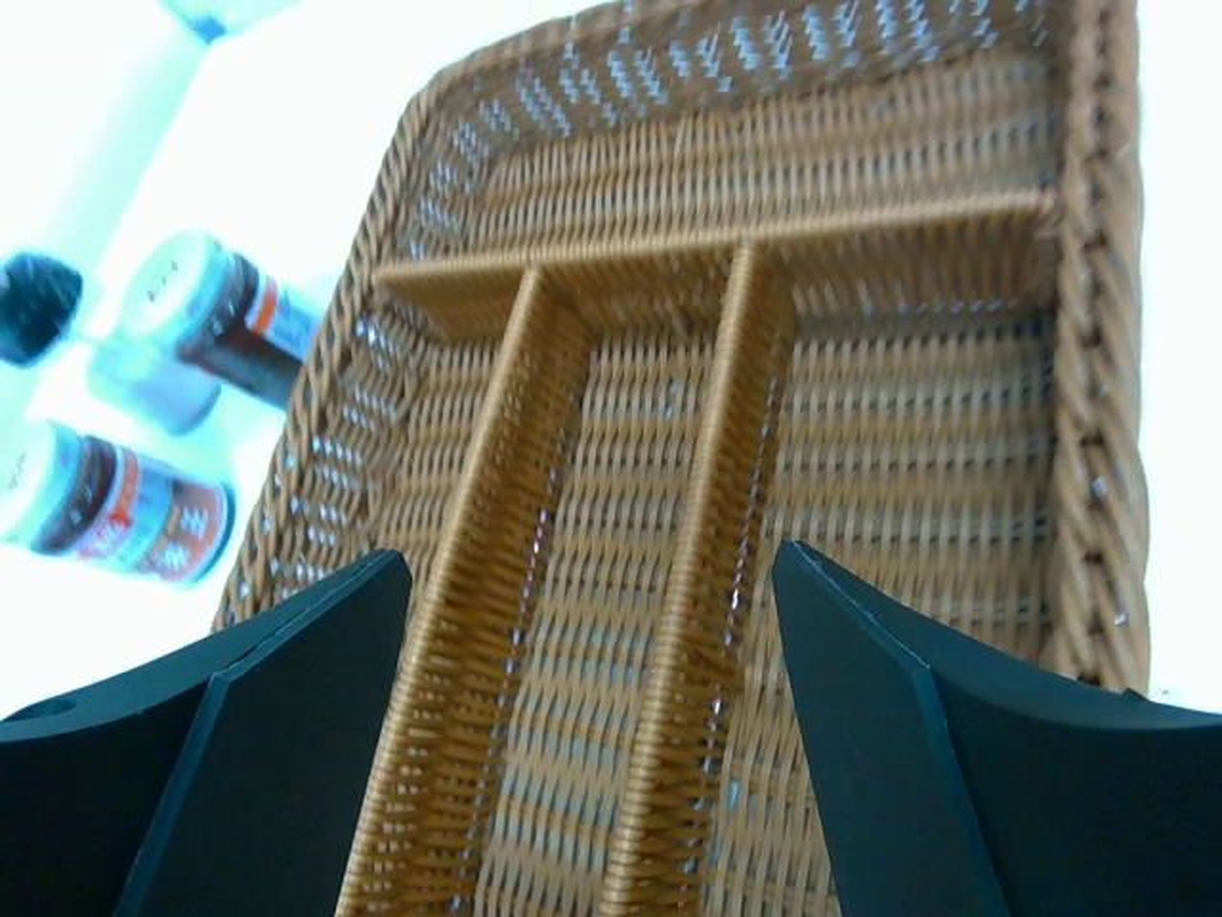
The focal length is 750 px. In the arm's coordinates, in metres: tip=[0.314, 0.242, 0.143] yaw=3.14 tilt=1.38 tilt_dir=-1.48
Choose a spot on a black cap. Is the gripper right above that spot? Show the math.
Black cap: pixel (29, 306)
Where the gripper would land: (765, 670)
Offset right in the picture ≈ -0.330 m
Offset up in the picture ≈ 0.200 m
Picture right, in the arm's axes = (cos(yaw), sin(yaw)) = (cos(3.14), sin(3.14)) = (-1.000, 0.002)
Picture up, in the arm's axes = (-sin(yaw), cos(yaw)) = (-0.002, -1.000)
Move = offset right × picture right + offset up × picture up = -0.330 × (-1.000, 0.002) + 0.200 × (-0.002, -1.000) = (0.330, -0.201) m
Goal = tip + move = (0.314, 0.242) + (0.330, -0.201) = (0.644, 0.041) m
Distance to move = √(0.330² + (-0.201)²) = 0.386 m
Lined up (within 0.02 m)? 0.386 ≥ 0.02, so no
